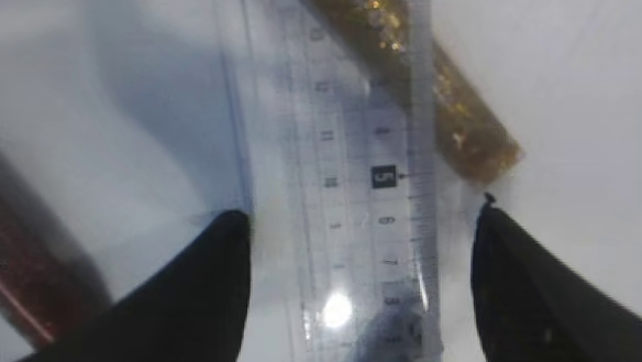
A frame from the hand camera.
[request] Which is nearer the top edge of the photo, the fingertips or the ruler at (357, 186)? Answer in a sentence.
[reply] The ruler at (357, 186) is nearer the top of the photo than the fingertips.
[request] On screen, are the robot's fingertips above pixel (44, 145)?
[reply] No.
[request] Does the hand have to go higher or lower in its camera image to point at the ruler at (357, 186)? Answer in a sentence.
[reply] In the camera picture, the jaws need to travel toward the ruler at (357, 186) by going up.
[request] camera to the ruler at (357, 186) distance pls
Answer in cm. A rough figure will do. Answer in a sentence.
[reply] The ruler at (357, 186) lies at roughly 12 cm from the camera.
